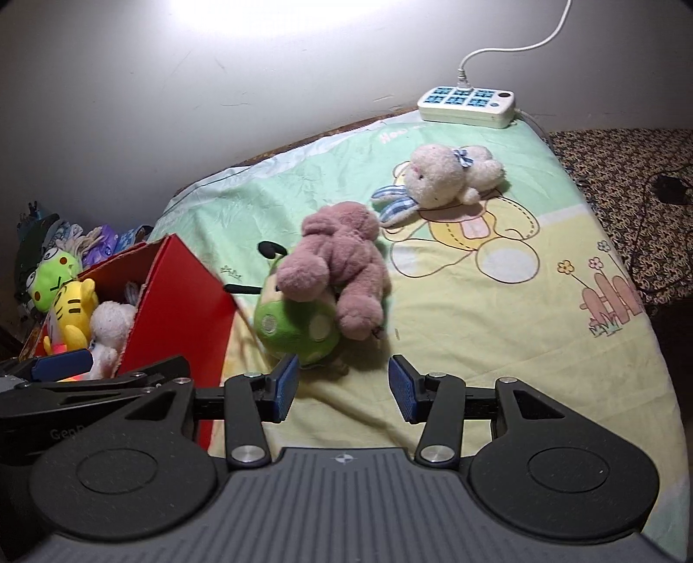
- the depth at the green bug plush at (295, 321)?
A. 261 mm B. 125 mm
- A
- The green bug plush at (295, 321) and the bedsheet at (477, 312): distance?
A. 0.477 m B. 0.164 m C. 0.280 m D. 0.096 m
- B
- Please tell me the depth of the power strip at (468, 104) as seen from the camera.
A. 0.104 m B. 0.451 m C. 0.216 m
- B
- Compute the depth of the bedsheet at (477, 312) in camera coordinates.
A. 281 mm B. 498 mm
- A
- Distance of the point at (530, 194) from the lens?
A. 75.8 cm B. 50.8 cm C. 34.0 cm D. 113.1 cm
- C
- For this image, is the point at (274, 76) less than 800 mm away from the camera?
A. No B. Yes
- B
